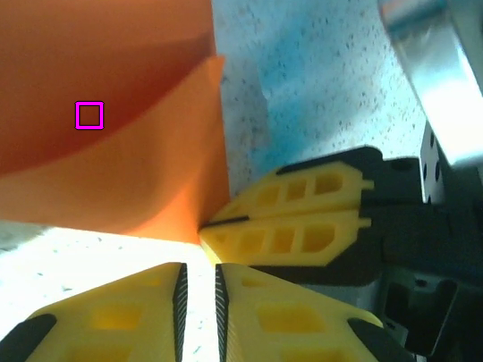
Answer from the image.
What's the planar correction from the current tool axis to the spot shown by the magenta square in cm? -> Getting the TCP in line with the spot shown by the magenta square takes 3cm left and 4cm up.
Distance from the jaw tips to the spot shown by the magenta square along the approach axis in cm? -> The approach-axis offset between the TCP and the spot shown by the magenta square is 2cm.
